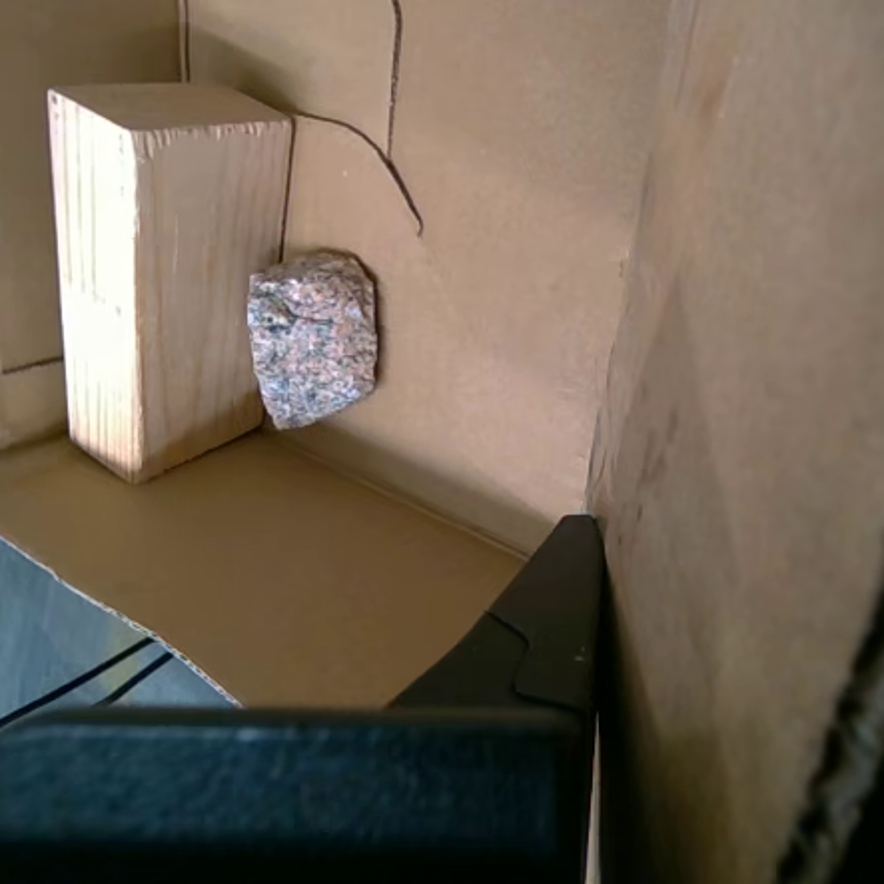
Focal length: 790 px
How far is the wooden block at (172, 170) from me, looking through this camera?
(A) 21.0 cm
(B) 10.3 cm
(A) 21.0 cm
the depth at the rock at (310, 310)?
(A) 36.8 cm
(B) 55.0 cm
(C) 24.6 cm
(C) 24.6 cm
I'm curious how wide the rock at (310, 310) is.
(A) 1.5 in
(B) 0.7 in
(A) 1.5 in
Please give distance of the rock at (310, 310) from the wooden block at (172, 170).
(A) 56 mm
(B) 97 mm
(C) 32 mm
(A) 56 mm
